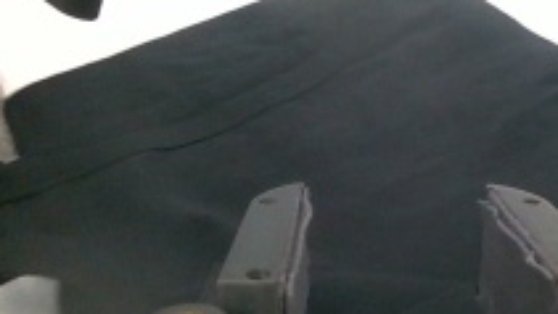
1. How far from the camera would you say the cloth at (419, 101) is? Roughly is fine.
The range from the camera to the cloth at (419, 101) is 273 mm.
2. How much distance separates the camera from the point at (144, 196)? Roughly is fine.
The depth of the point at (144, 196) is 252 mm.
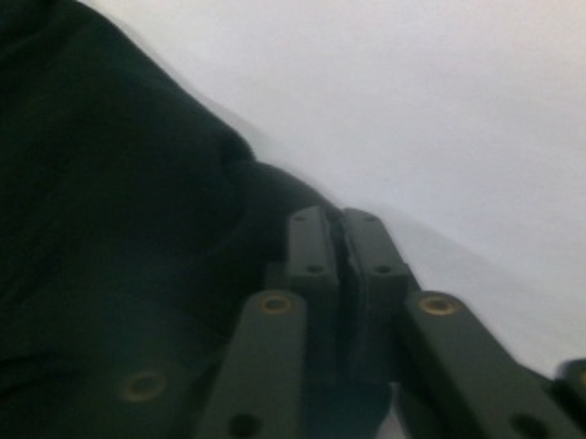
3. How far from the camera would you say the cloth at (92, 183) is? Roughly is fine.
The range from the camera to the cloth at (92, 183) is 128 mm.
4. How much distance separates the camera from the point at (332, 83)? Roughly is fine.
The depth of the point at (332, 83) is 142 mm.
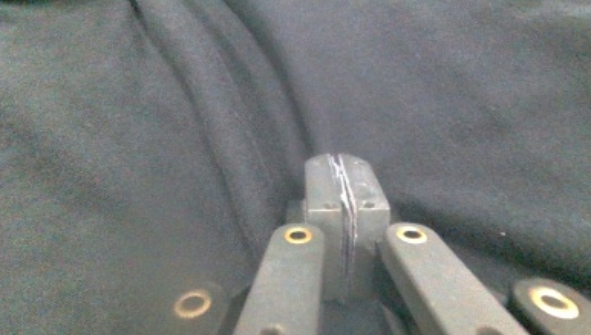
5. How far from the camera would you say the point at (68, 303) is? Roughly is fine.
The range from the camera to the point at (68, 303) is 101 mm.
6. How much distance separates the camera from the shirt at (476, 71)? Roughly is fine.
The depth of the shirt at (476, 71) is 154 mm.
